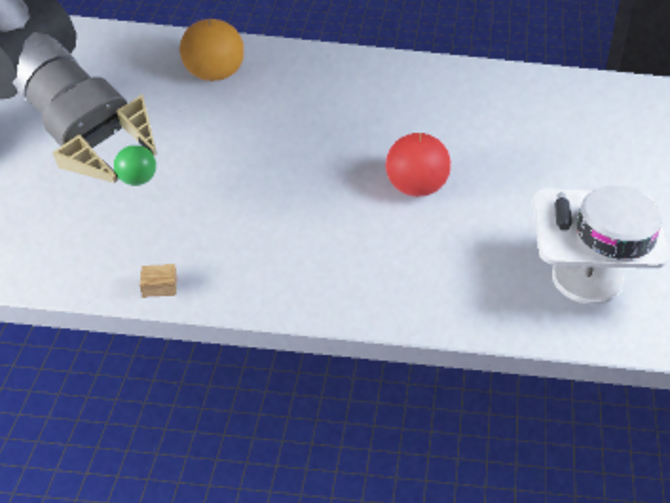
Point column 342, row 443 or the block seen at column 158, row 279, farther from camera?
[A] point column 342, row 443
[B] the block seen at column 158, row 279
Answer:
A
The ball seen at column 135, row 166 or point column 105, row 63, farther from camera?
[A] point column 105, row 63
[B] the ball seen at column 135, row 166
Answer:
A
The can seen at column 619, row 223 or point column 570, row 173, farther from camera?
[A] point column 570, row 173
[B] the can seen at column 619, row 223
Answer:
A
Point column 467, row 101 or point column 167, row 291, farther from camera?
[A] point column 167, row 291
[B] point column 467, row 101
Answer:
B
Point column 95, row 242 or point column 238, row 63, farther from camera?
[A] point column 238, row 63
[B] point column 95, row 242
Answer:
A
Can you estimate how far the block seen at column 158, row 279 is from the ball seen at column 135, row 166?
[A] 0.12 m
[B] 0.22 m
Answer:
A
